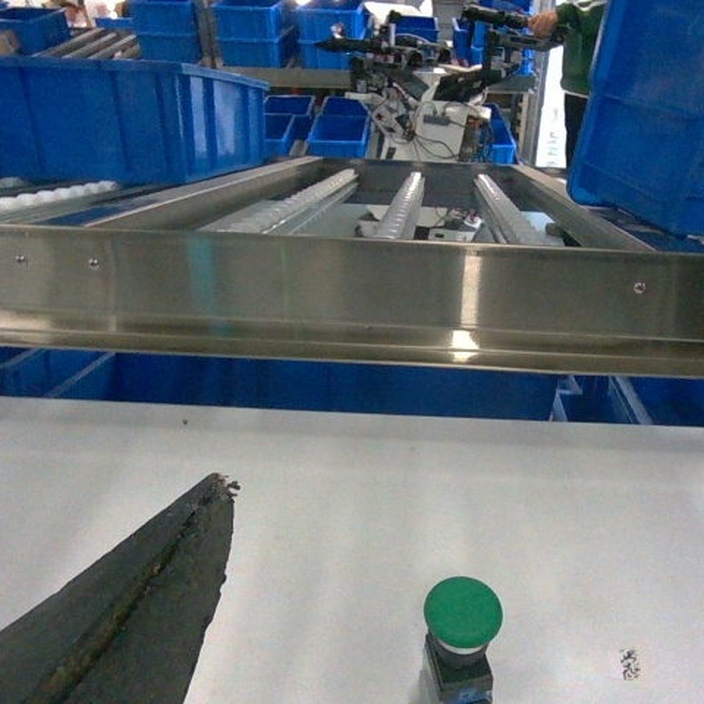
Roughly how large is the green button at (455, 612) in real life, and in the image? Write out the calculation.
Real size ~ 3.8 cm
Edges: (424, 612), (502, 612)
Size in the image = 502 - 424 = 78 px
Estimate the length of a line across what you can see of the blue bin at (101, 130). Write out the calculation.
Real size ~ 17.3 cm
Edges: (100, 179), (104, 61)
Size in the image = sqrt((104 - 100)**2 + (179 - 61)**2) = 118 px
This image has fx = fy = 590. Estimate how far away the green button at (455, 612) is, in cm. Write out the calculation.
Distance from the camera = focal length * real size / size in the image = 590 * 3.8 / 78 = 28.7 cm
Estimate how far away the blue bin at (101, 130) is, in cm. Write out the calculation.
Distance from the camera = focal length * real size / size in the image = 590 * 17.3 / 118 = 86.5 cm
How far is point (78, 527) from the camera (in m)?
0.415
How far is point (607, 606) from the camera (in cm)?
37.7
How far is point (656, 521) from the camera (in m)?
0.443
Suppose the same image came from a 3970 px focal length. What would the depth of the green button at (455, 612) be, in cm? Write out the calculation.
Distance from the camera = focal length * real size / size in the image = 3970 * 3.8 / 78 = 193.4 cm
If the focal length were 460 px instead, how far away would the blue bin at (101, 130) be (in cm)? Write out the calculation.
Distance from the camera = focal length * real size / size in the image = 460 * 17.3 / 118 = 67.4 cm
